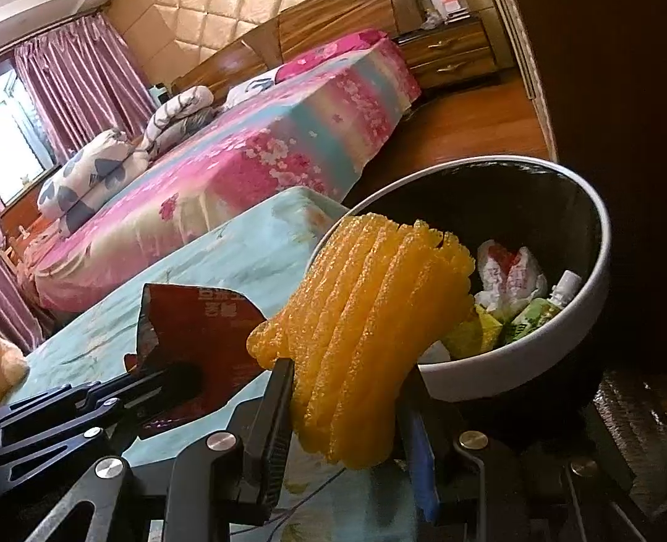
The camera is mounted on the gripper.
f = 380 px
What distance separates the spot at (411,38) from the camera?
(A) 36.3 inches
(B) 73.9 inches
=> B
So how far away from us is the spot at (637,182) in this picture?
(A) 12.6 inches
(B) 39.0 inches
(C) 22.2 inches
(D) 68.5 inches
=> A
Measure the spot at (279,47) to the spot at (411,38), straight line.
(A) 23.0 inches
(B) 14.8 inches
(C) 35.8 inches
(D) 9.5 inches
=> C
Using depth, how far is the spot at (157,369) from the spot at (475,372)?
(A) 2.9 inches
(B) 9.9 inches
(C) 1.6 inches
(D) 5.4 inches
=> D
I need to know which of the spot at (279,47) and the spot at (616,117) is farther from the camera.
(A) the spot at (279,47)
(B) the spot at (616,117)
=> A
